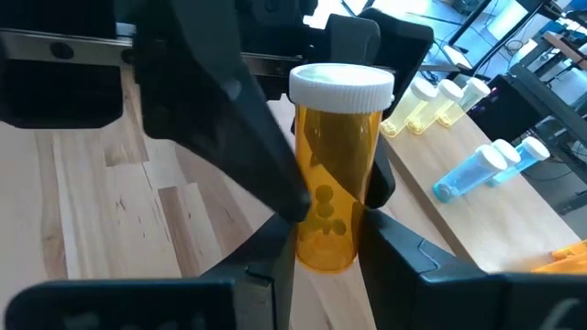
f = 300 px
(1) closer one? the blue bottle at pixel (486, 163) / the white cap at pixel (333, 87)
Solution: the white cap
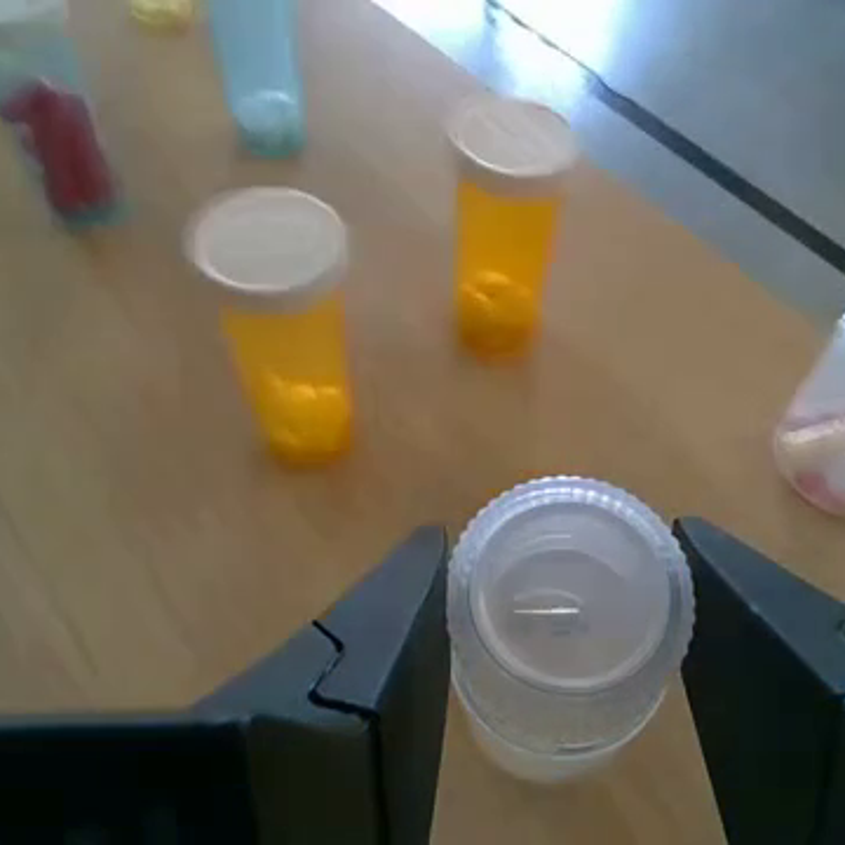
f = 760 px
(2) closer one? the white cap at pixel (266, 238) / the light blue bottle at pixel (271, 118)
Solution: the white cap
